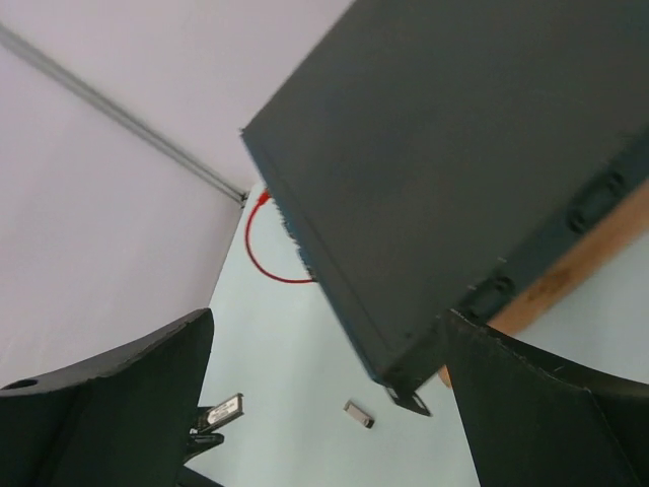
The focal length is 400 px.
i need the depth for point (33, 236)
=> Roughly 31.0 inches
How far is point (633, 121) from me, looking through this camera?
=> Roughly 8.0 inches
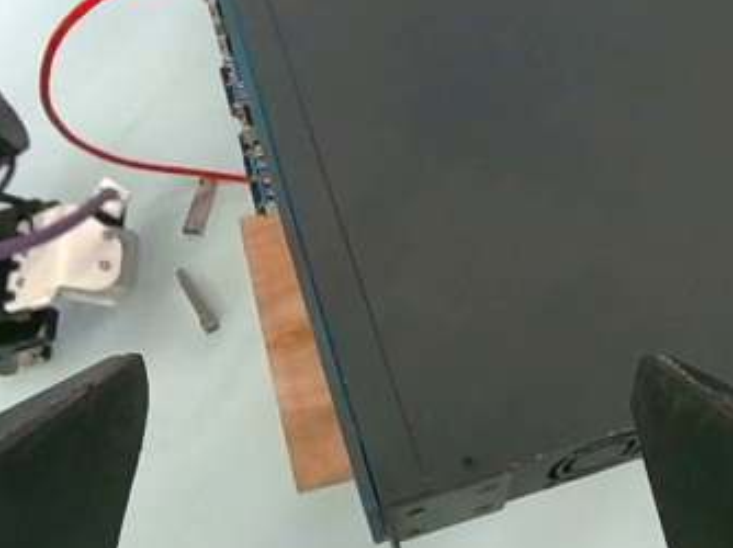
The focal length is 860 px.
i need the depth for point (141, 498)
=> Roughly 23.2 inches
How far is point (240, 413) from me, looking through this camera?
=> Roughly 24.2 inches
